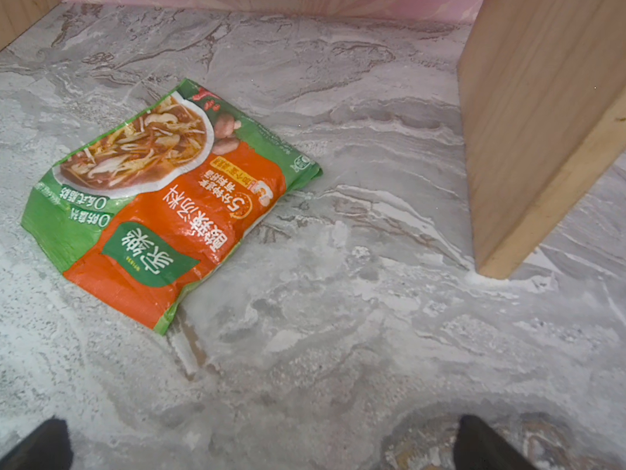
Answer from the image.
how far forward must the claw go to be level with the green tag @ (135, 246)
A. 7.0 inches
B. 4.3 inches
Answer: B. 4.3 inches
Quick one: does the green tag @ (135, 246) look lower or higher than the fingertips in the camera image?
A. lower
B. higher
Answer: B. higher
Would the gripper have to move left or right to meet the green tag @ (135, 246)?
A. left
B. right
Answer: A. left
